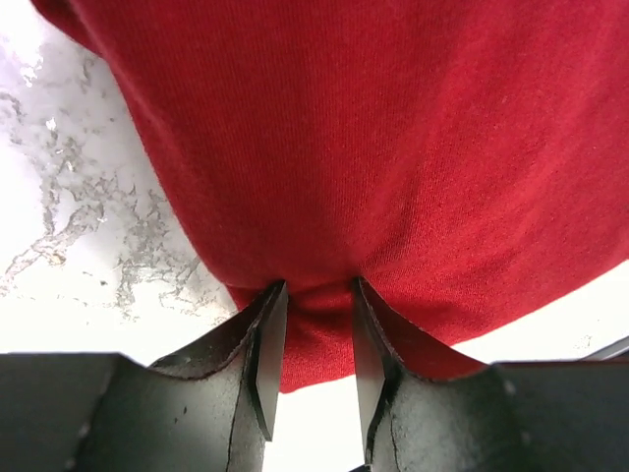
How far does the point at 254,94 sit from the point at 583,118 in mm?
129

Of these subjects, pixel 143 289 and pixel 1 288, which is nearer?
pixel 1 288

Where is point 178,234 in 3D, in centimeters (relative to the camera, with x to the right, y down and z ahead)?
(-4.6, -0.1, 12.6)

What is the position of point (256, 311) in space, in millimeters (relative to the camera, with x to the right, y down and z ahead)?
(-18, 20, 106)

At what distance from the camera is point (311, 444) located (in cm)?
26.8

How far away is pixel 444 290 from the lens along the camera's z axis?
17.7cm

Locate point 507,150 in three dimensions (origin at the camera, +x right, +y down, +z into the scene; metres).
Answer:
(0.070, -0.032, 0.141)

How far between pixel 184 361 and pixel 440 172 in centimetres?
10.5

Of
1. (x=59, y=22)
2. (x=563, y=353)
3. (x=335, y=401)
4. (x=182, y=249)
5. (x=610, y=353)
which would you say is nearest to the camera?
(x=59, y=22)

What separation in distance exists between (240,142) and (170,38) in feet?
0.097

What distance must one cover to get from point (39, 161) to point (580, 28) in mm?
163

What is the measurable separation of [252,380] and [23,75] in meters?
0.084

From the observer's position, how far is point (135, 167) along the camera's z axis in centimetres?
10.7

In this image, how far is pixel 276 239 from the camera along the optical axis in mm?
127

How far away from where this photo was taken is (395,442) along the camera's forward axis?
65mm

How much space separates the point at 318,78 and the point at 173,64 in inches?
1.43

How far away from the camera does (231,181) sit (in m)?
0.112

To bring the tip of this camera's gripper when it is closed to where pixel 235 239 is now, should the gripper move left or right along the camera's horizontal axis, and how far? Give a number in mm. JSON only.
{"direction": "left", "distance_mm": 26}

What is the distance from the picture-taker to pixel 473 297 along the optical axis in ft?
0.617

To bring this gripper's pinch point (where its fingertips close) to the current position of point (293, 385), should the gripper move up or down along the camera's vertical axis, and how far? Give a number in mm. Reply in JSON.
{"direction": "down", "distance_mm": 49}

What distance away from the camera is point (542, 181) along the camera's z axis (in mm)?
158

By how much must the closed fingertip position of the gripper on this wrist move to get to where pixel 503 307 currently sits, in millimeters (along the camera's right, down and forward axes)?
(100, 19, 56)

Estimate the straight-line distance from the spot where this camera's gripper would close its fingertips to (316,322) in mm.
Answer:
17

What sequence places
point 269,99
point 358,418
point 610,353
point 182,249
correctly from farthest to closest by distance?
point 610,353, point 358,418, point 182,249, point 269,99

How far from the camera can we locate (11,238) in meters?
0.105

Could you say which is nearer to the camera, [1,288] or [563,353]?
[1,288]

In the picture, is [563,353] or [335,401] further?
[563,353]
